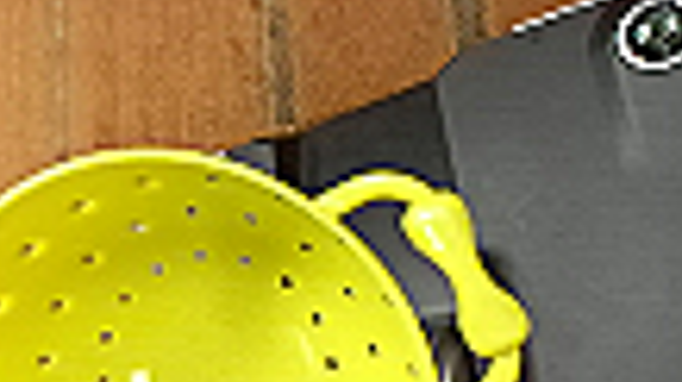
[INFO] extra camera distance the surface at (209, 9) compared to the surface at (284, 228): 90.7 cm.
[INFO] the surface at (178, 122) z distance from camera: 106.2 cm.
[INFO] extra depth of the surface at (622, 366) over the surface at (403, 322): 26.4 cm.
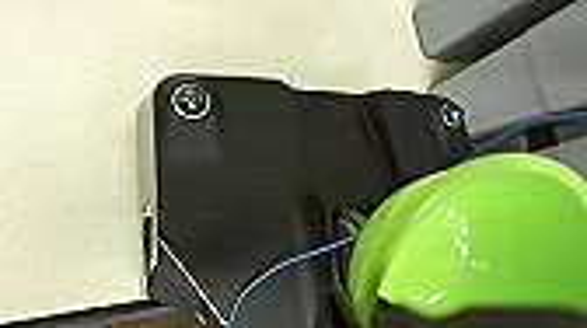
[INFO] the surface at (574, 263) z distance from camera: 13.2 cm.
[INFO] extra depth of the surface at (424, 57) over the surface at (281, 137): 57.8 cm.
